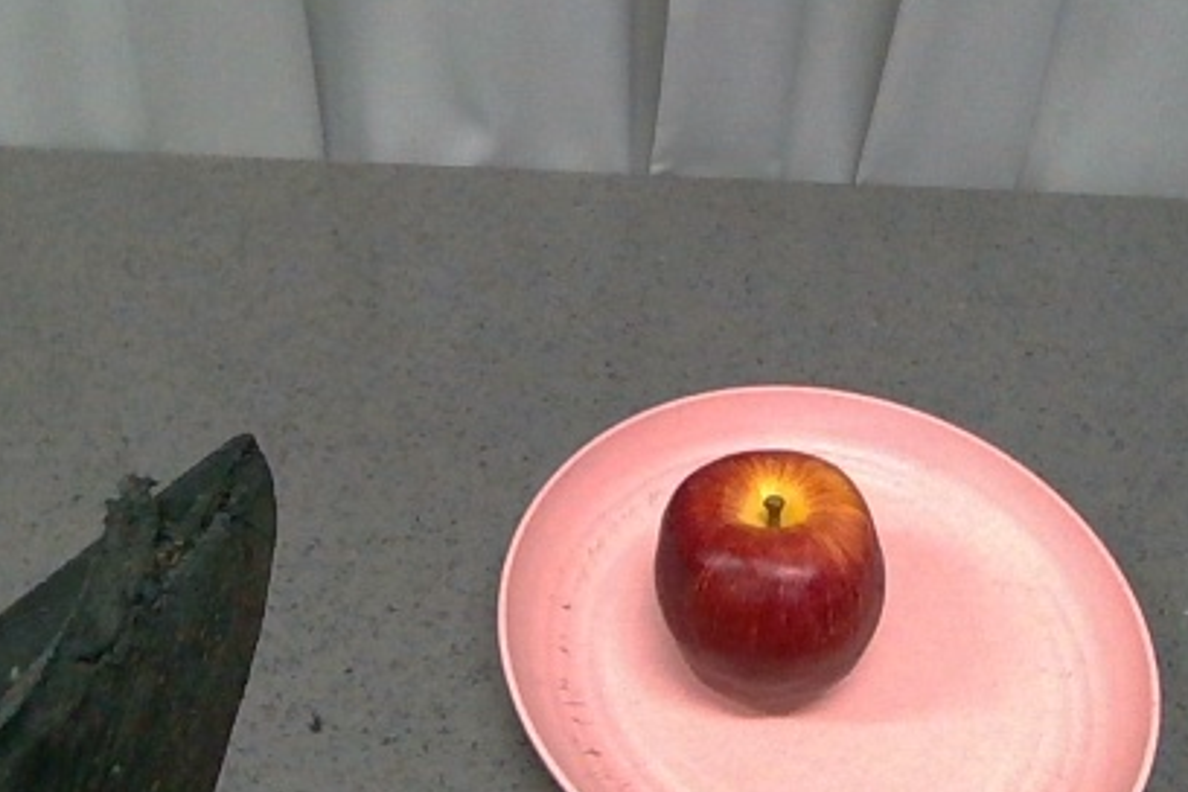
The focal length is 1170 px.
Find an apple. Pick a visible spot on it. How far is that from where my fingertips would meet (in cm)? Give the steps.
Where the fingertips would meet: pixel (756, 472), depth ≈ 10.2 cm
Apple: pixel (767, 557), depth ≈ 36.6 cm
Forward = object depth − fingertip depth = 36.6 − 10.2 = 26.4 cm
Right of the fingertips ≈ 3.0 cm
Down from the fingertips ≈ 7.5 cm
Distance = √(forward² + right² + down²) = √(26.4² + 3.0² + 7.5²) = 27.6 cm
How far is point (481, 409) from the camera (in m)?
0.530
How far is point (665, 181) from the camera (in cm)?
71.4
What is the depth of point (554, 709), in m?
0.384
